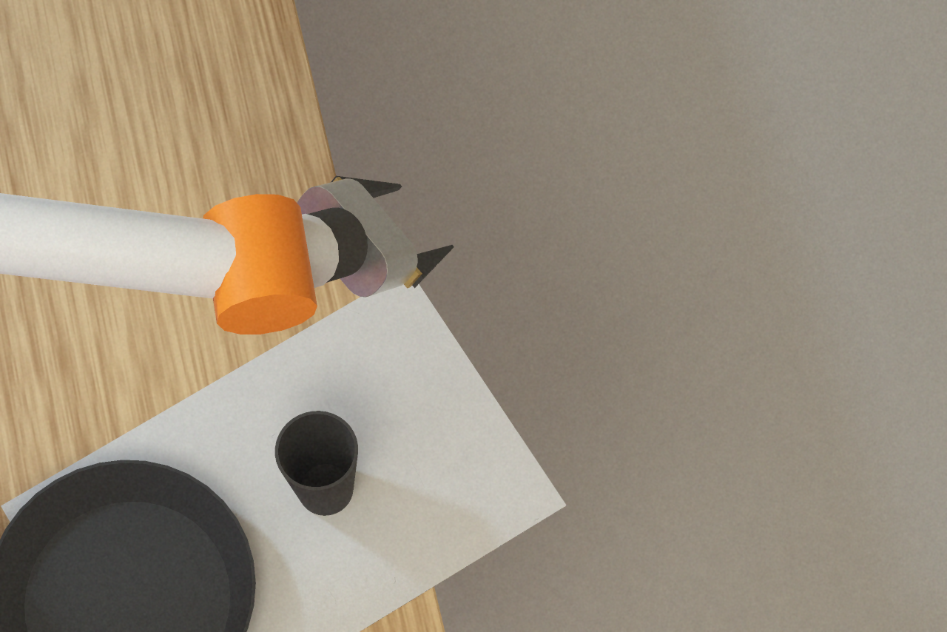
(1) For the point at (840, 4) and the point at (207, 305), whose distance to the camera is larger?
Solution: the point at (840, 4)
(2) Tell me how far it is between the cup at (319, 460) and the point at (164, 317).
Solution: ~0.21 m
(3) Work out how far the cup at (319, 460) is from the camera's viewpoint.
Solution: ~2.25 m
